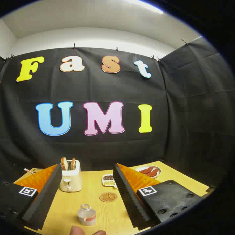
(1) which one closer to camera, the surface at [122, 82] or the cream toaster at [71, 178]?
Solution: The cream toaster at [71, 178]
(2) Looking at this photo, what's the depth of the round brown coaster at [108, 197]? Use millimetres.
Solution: Around 388 millimetres
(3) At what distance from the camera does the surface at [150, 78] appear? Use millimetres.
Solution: Around 1159 millimetres
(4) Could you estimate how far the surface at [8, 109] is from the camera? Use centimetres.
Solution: Around 57.0 centimetres
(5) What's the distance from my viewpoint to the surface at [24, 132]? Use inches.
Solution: Around 24.4 inches
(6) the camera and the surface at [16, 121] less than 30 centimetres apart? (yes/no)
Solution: No
